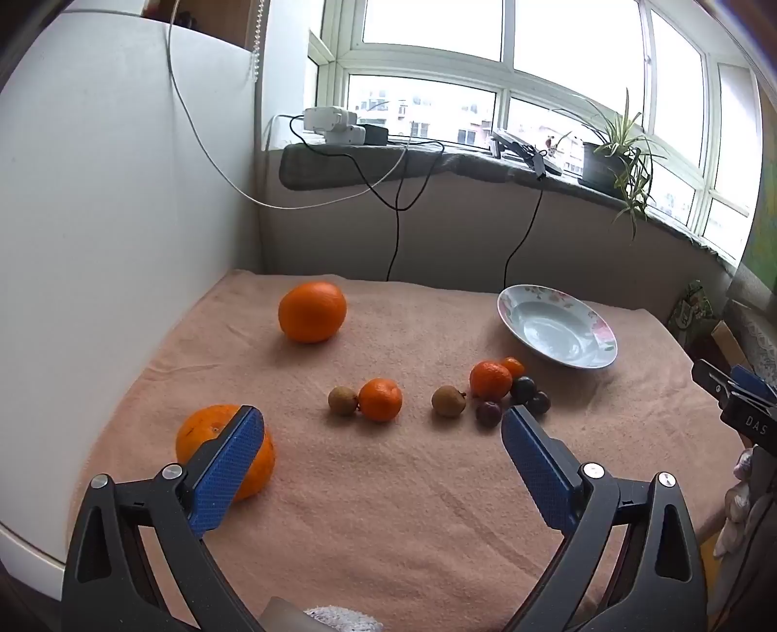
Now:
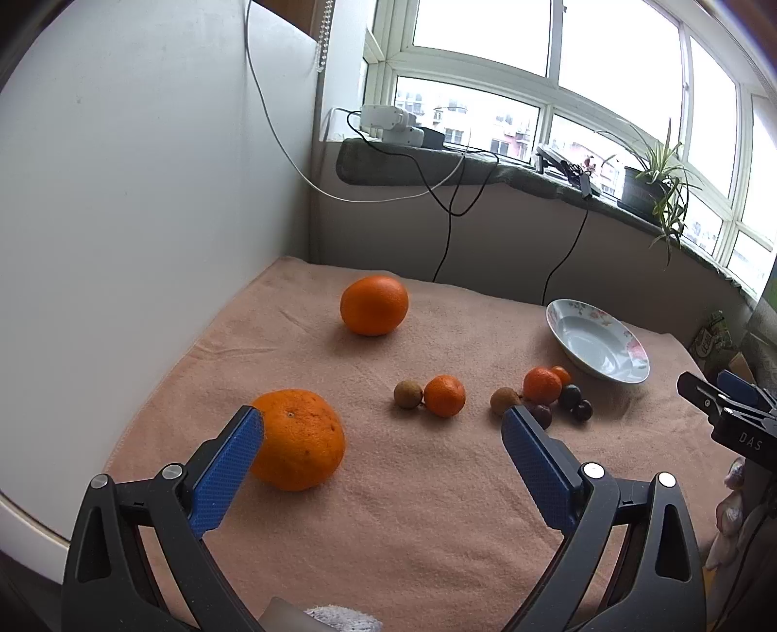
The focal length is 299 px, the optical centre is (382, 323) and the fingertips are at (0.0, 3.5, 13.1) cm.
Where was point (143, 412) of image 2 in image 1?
[104, 435]
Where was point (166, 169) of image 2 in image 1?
[100, 205]
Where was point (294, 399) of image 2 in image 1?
[219, 414]
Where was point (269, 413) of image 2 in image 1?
[197, 429]
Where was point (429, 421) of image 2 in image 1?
[365, 427]
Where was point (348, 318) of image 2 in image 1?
[286, 328]
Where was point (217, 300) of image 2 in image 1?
[166, 321]
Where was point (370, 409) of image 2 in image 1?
[306, 418]
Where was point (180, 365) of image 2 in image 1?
[135, 387]
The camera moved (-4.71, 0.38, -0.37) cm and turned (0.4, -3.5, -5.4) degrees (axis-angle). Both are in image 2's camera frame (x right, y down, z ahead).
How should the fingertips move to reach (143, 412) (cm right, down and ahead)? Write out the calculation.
In image 1: (104, 435)
Lens distortion: too large to triangulate
Depth by eye ≈ 18.7 cm
Right of the camera ≈ -20.5 cm
Down from the camera ≈ 7.6 cm
Offset = (right, down, depth) − fingertips = (-20.5, 7.6, 18.7) − (0.0, 3.5, 13.1) = (-20.5, 4.1, 5.6) cm
Between the fingers? no
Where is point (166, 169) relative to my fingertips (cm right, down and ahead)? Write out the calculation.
In image 1: (100, 205)
Lens distortion: too large to triangulate
Depth by eye ≈ 17.3 cm
Right of the camera ≈ -17.8 cm
Down from the camera ≈ -12.7 cm
Offset = (right, down, depth) − fingertips = (-17.8, -12.7, 17.3) − (0.0, 3.5, 13.1) = (-17.8, -16.2, 4.2) cm
Between the fingers? no
